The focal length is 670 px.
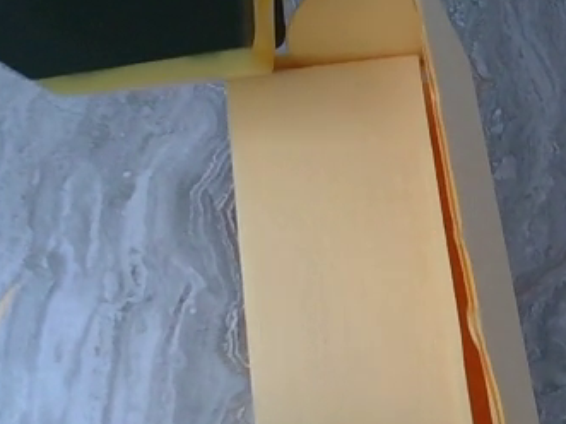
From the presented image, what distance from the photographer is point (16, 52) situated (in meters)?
0.102

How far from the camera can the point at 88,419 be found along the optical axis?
218mm

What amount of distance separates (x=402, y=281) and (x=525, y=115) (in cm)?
15.2

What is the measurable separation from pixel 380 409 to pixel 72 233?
6.16 inches

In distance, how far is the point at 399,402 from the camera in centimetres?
10.8

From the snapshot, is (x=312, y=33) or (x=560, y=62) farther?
(x=560, y=62)

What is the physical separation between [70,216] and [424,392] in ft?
0.538

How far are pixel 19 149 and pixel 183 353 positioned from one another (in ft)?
0.302

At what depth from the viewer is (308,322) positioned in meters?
0.116

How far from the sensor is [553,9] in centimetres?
25.3

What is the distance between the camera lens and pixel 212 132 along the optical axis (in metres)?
0.245

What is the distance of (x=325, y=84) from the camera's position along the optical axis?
0.129 metres

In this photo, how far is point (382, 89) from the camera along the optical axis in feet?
0.414

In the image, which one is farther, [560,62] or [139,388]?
[560,62]

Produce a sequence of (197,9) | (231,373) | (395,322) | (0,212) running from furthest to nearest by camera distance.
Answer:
(0,212)
(231,373)
(395,322)
(197,9)

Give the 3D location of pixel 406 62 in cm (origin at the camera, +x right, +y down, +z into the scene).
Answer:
(2.4, -2.9, 12.8)

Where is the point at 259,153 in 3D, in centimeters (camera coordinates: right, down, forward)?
(-0.4, -1.1, 12.7)

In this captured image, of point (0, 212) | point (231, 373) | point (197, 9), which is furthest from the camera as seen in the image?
point (0, 212)

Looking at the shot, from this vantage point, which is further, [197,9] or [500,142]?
[500,142]

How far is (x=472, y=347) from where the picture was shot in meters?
0.108

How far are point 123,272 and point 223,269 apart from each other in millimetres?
33

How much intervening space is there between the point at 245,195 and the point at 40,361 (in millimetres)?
131

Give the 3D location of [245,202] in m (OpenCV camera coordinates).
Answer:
(-0.007, -0.002, 0.125)
